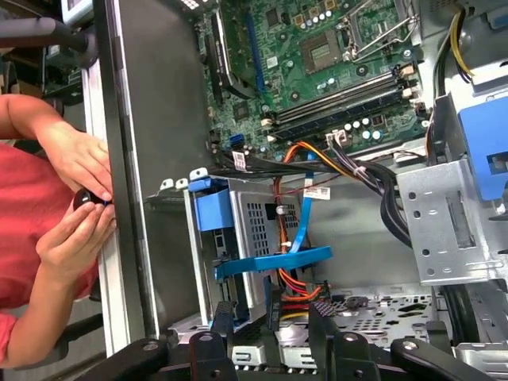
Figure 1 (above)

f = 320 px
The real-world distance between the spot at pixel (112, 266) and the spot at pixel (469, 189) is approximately 52.9 cm.
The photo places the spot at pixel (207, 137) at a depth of 40.4 cm.
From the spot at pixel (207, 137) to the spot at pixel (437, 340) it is 32.4 cm.
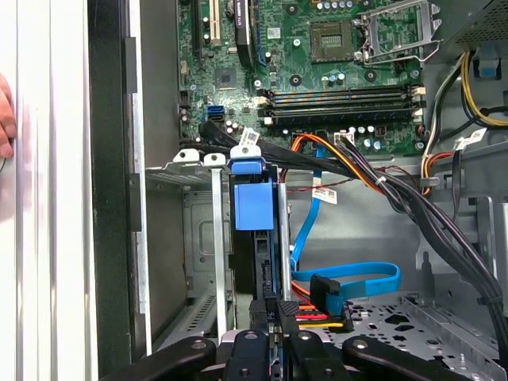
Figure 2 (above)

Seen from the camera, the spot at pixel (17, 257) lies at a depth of 35.3 cm.
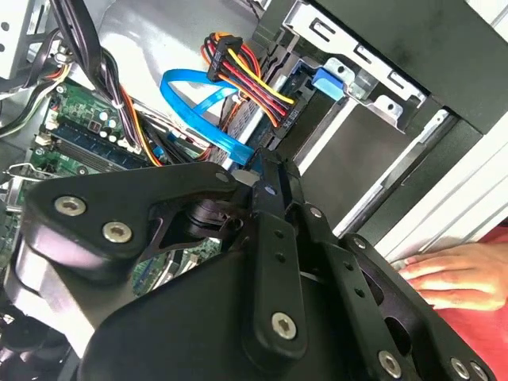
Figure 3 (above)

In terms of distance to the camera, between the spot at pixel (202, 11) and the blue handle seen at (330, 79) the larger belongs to the spot at pixel (202, 11).
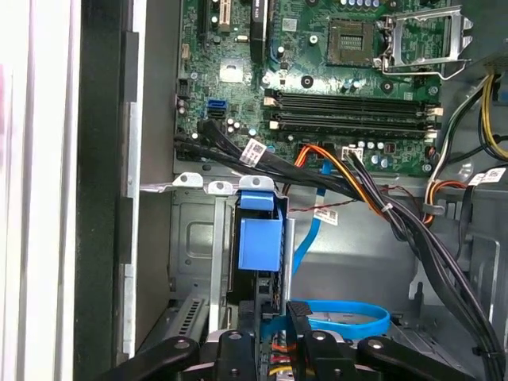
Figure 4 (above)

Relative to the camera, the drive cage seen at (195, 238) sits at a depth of 31.5 cm.
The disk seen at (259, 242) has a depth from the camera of 16.0 cm.
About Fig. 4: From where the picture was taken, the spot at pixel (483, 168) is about 30.6 cm away.
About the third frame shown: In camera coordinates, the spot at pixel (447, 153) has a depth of 16.9 cm.
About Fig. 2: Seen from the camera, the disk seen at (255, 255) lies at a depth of 18.2 cm.
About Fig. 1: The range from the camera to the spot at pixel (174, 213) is 32.8 cm.
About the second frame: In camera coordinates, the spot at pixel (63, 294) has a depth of 34.8 cm.
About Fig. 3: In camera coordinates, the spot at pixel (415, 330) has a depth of 9.1 cm.
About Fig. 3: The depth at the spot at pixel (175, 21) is 28.4 cm.
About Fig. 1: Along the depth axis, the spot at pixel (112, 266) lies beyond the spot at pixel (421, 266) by 37.0 cm.
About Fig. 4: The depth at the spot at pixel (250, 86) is 29.4 cm.
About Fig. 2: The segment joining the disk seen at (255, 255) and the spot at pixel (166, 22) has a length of 24.1 cm.
